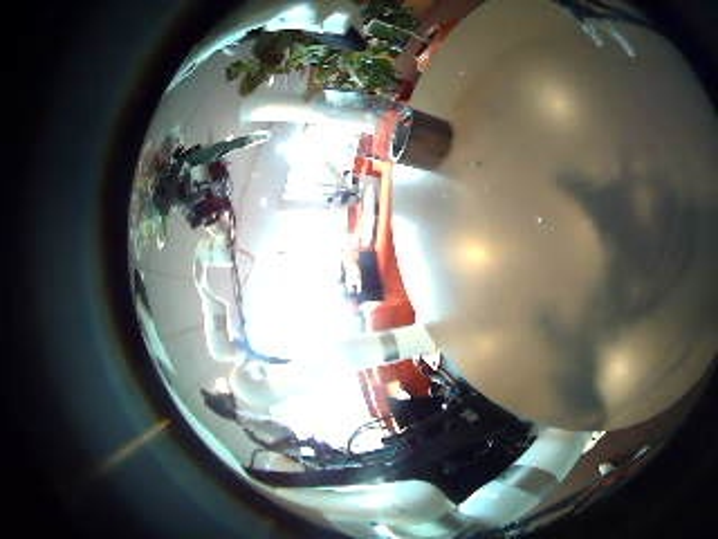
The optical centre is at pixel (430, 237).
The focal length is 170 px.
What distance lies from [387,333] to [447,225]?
13.99 inches

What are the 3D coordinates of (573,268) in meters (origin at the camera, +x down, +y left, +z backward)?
(0.030, -0.139, -0.132)

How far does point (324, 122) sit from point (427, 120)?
0.589 ft

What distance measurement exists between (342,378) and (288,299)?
2565 millimetres

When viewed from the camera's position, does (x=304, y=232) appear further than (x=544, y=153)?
Yes

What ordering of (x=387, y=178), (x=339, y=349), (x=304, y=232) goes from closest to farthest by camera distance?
(x=339, y=349) < (x=387, y=178) < (x=304, y=232)

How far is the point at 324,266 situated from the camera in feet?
14.378

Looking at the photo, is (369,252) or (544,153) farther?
(369,252)

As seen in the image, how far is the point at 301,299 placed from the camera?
12.315 ft

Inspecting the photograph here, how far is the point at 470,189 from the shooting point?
25.9 cm

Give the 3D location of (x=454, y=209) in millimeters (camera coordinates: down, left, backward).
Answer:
(-49, -41, -293)

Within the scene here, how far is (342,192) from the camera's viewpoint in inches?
174.96

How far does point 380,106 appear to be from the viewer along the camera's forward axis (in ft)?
0.804

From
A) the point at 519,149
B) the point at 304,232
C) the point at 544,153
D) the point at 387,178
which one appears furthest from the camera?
the point at 304,232

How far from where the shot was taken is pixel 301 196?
4.021 meters

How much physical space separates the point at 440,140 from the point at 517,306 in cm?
30.4

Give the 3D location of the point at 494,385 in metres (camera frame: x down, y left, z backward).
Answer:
(0.227, -0.097, -0.194)

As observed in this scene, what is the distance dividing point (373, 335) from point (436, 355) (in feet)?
0.638

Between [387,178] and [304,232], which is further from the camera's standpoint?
[304,232]

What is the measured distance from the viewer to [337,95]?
0.206 metres

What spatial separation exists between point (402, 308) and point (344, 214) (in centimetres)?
411.6

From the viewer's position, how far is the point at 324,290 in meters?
4.147

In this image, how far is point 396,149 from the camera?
322 mm
